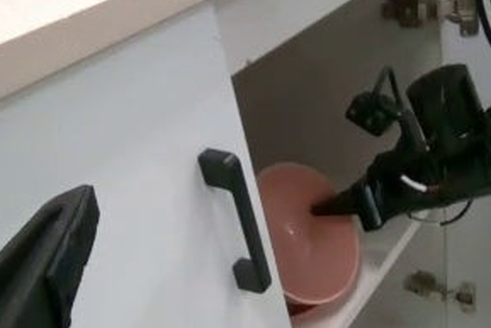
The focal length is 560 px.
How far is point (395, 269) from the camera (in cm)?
84.1
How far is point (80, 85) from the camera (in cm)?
22.0
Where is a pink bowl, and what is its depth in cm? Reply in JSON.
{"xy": [315, 242], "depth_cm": 59.8}
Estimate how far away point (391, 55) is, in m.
0.663
